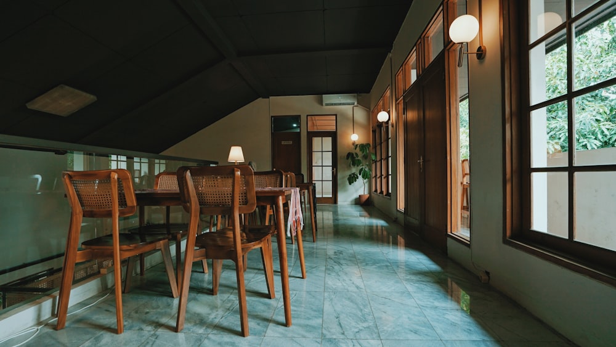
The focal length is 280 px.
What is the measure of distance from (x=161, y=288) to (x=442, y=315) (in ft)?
6.19

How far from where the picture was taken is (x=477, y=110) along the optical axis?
2160 millimetres

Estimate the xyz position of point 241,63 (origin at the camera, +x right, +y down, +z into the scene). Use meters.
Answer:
(-1.38, -2.27, 5.75)

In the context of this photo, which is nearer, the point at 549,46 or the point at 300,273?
the point at 549,46

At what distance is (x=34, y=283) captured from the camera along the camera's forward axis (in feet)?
6.28

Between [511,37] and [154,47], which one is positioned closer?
[511,37]

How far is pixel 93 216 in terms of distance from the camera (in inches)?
61.2

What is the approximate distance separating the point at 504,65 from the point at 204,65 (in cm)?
527

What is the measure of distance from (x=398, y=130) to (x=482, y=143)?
2.68 meters

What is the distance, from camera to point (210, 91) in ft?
21.7

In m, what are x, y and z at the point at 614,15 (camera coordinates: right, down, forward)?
(1.34, -0.69, 1.22)

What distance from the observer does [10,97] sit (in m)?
4.26

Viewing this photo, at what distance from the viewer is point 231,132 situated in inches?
327

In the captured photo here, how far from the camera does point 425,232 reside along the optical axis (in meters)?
3.33

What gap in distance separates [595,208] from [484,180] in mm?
763

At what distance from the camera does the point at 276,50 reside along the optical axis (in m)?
5.32

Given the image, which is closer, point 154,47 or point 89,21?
point 89,21

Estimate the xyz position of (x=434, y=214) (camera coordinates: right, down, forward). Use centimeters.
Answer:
(140, 46, 308)

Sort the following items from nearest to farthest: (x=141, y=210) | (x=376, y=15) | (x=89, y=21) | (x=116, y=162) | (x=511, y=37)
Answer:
(x=511, y=37)
(x=141, y=210)
(x=116, y=162)
(x=89, y=21)
(x=376, y=15)

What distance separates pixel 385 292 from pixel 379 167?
5.34 m

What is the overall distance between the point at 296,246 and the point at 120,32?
3.85 m

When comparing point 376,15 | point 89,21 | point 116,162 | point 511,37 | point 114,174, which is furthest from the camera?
point 376,15

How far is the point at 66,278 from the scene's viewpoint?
1.51 metres
